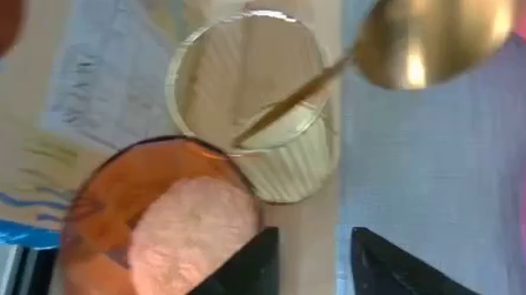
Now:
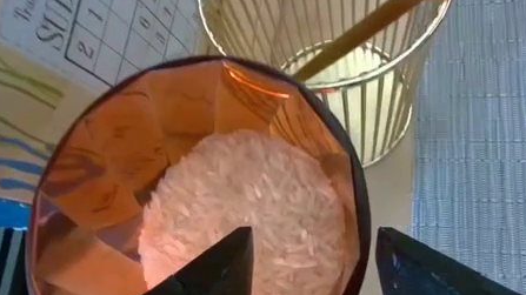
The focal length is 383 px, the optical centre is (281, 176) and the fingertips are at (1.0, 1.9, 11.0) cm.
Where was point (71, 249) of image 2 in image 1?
[85, 259]
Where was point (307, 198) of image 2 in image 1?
[243, 222]
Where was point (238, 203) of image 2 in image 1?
[197, 228]
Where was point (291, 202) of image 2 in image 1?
[232, 226]
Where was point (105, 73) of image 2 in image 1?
[105, 136]
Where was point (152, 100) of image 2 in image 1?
[138, 162]
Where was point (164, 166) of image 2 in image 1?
[146, 202]
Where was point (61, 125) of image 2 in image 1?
[77, 176]
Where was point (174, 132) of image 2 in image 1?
[154, 179]
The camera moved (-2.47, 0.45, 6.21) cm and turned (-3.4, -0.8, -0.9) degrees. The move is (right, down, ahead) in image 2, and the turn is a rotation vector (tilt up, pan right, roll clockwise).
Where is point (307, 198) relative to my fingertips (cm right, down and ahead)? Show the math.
In image 1: (243, 222)
Lens distortion: small
Without the rotation = (243, 222) rotated by (3.4, 0.8, 0.9) degrees = (248, 198)
Disparity in x = 248 - 307 = -59 px
Pixels from centre = 248 - 281 = -33 px
Depth = (focal length * move right - pixels from centre * move ahead) / disparity = (383 * (-2.47) - (-33) * 6.21) / (-59) = (-946.01 - (-204.93)) / (-59) = -741.08 / (-59) = 12.6 cm
Right of the camera = (x - centre x) * depth / focal length = (307 - 281) * 12.6 / 383 = 0.9 cm
Down from the camera = (y - centre y) * depth / focal length = (198 - 176) * 12.6 / 383 = 0.7 cm
Offset = (right, down, depth) - fingertips = (0.9, 0.7, 12.6) - (1.0, 1.9, 11.0) = (-0.1, -1.2, 1.6) cm
Would closing now pinch that exact spot? no
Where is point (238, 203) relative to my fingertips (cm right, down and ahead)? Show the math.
In image 1: (197, 228)
Lens distortion: small
Without the rotation = (197, 228) rotated by (3.4, 0.8, 0.9) degrees = (202, 204)
Disparity in x = 202 - 238 = -36 px
Pixels from centre = 202 - 281 = -79 px
Depth = (focal length * move right - pixels from centre * move ahead) / disparity = (383 * (-2.47) - (-79) * 6.21) / (-36) = (-946.01 - (-490.59)) / (-36) = -455.42 / (-36) = 12.7 cm
Right of the camera = (x - centre x) * depth / focal length = (238 - 281) * 12.7 / 383 = -1.4 cm
Down from the camera = (y - centre y) * depth / focal length = (203 - 176) * 12.7 / 383 = 0.9 cm
Offset = (right, down, depth) - fingertips = (-1.4, 0.9, 12.7) - (1.0, 1.9, 11.0) = (-2.4, -1.0, 1.7) cm
Would closing now pinch that exact spot? no
